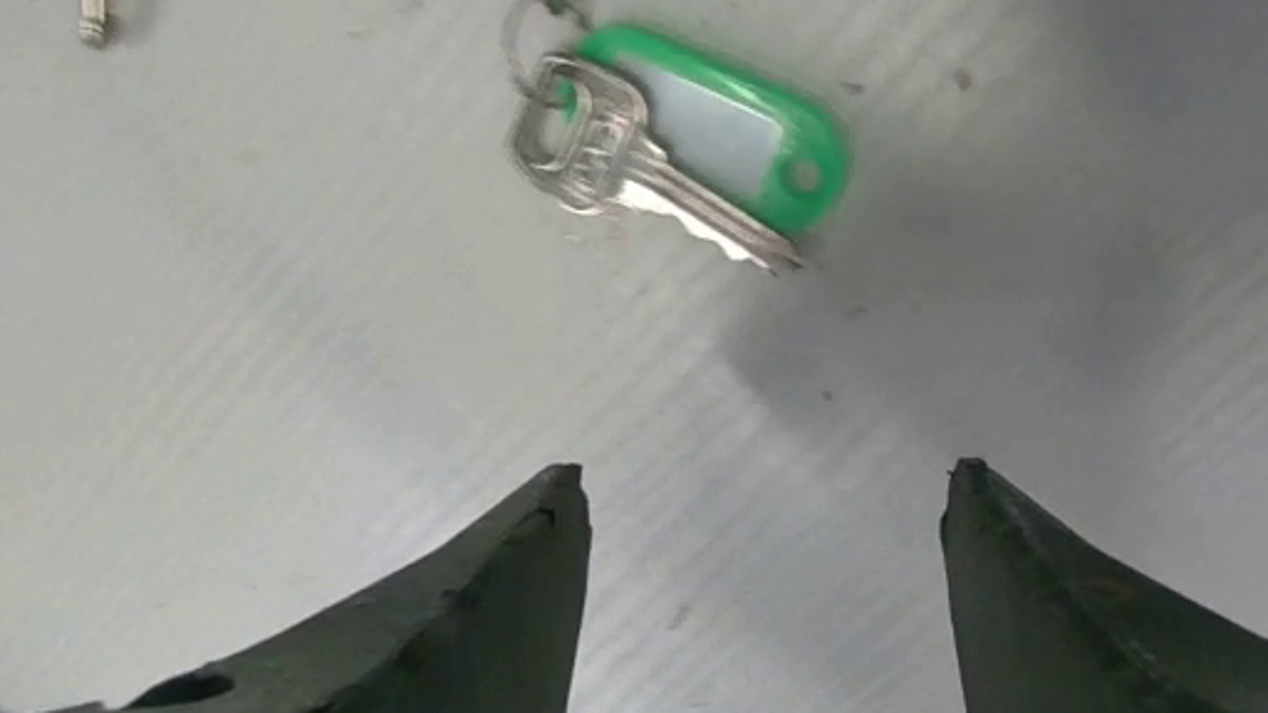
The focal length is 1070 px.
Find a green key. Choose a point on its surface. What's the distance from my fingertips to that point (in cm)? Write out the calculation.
Where the fingertips would meet: at (764, 489), depth ≈ 14.9 cm
Green key: at (754, 139), depth ≈ 17.1 cm
Ahead = object depth − fingertip depth = 17.1 − 14.9 = 2.2 cm
Right of the fingertips ≈ -0.2 cm
Down from the fingertips ≈ -5.3 cm
Straight-line distance = √(ahead² + right² + down²) = √(2.2² + (-0.2)² + (-5.3)²) = 5.7 cm
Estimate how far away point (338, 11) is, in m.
0.183
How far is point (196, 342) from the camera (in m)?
0.211
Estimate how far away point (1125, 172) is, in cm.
15.9
